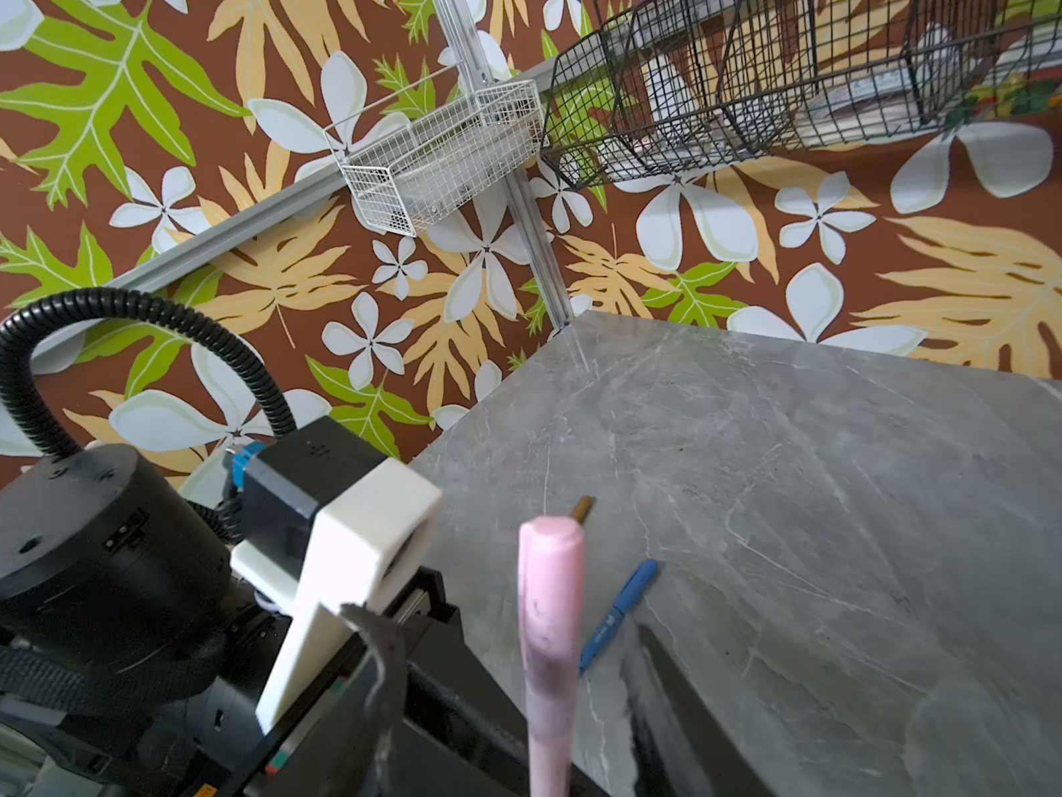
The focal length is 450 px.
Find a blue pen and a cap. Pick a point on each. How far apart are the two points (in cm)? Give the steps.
Blue pen: pixel (620, 614), depth ≈ 41.5 cm
Cap: pixel (549, 608), depth ≈ 9.5 cm
Offset across the image ≈ 17.4 cm
Depth offset = 41.5 − 9.5 = 32.0 cm
Straight-line distance = √(offset across the image² + depth offset²) = √(17.4² + 32.0²) = 36.4 cm
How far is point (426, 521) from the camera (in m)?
0.12
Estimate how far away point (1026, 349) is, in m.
0.43
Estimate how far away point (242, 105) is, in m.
0.58
